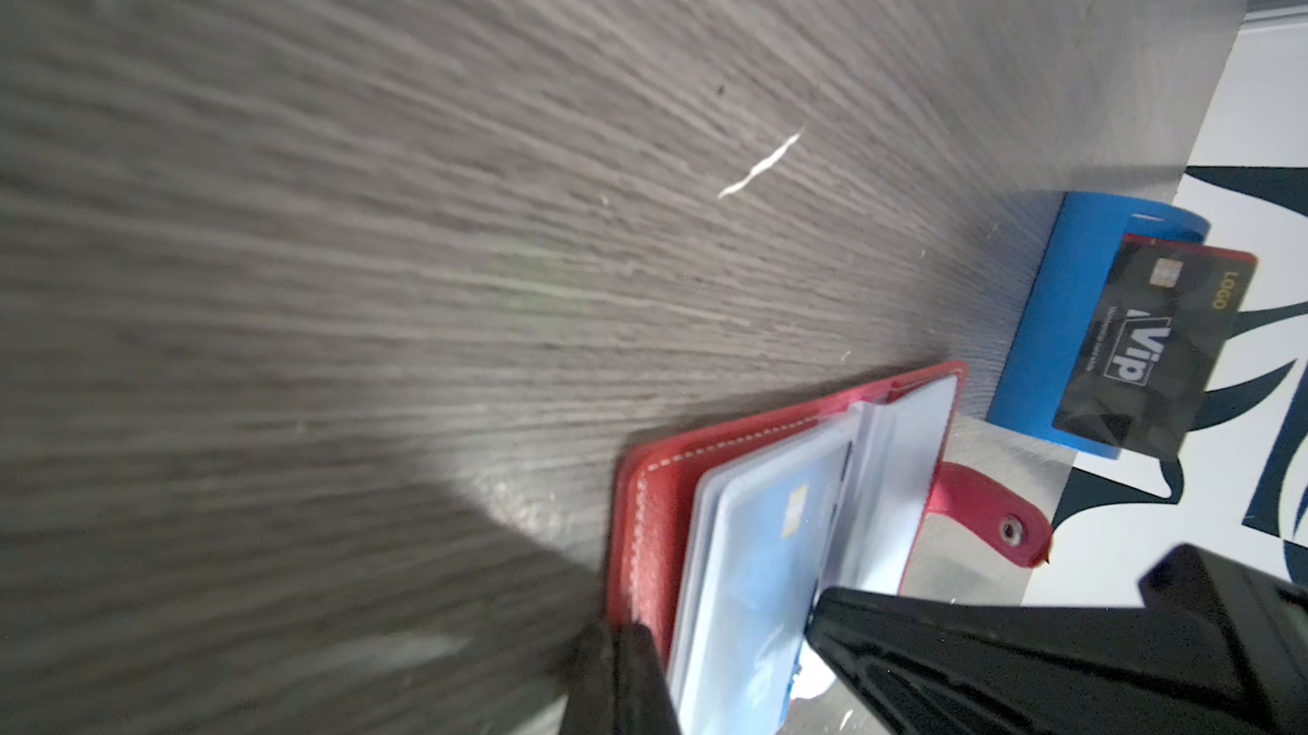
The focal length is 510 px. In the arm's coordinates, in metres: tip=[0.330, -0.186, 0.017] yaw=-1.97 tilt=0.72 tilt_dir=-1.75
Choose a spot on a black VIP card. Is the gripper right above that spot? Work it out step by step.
Black VIP card: pixel (1142, 350)
Where the gripper would land: (599, 661)
Error right in the image ~ 0.266 m
Error up in the image ~ 0.019 m
Image right, in the arm's axes = (cos(yaw), sin(yaw)) = (cos(-1.97), sin(-1.97)) = (-0.389, -0.921)
Image up, in the arm's axes = (-sin(yaw), cos(yaw)) = (0.921, -0.389)
Move = error right * image right + error up * image up = 0.266 * (-0.389, -0.921) + 0.019 * (0.921, -0.389) = (-0.086, -0.252) m
New position = tip + move = (0.330, -0.186) + (-0.086, -0.252) = (0.244, -0.438) m
Length of the move = sqrt((-0.086)**2 + (-0.252)**2) = 0.266 m
Lined up (within 0.02 m)? 0.266 >= 0.02, so no
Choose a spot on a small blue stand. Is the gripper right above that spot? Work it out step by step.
Small blue stand: pixel (1047, 342)
Where the gripper would land: (599, 661)
Error right in the image ~ 0.246 m
Error up in the image ~ 0.019 m
Image right, in the arm's axes = (cos(yaw), sin(yaw)) = (cos(-1.97), sin(-1.97)) = (-0.389, -0.921)
Image up, in the arm's axes = (-sin(yaw), cos(yaw)) = (0.921, -0.389)
Move = error right * image right + error up * image up = 0.246 * (-0.389, -0.921) + 0.019 * (0.921, -0.389) = (-0.078, -0.234) m
New position = tip + move = (0.330, -0.186) + (-0.078, -0.234) = (0.252, -0.420) m
Length of the move = sqrt((-0.078)**2 + (-0.234)**2) = 0.247 m
Lined up (within 0.02 m)? 0.247 >= 0.02, so no
